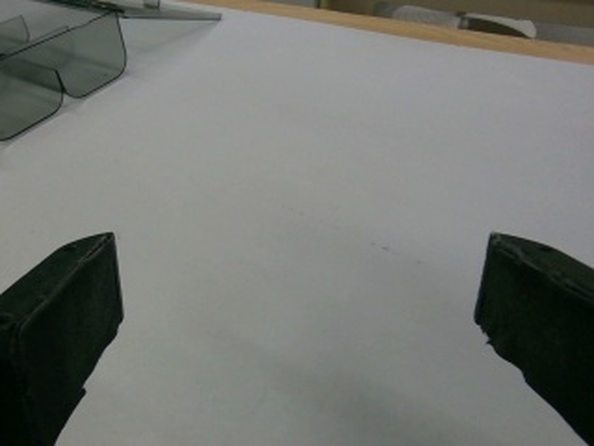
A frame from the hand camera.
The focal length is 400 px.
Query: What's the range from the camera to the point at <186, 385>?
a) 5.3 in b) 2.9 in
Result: a
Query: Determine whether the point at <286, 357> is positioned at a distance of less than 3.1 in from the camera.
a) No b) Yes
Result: a
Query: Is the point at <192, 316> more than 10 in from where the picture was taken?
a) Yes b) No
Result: b
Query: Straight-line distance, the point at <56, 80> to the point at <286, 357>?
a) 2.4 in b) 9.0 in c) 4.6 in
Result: b
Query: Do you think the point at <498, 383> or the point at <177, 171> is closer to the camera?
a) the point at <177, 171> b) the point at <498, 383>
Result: b
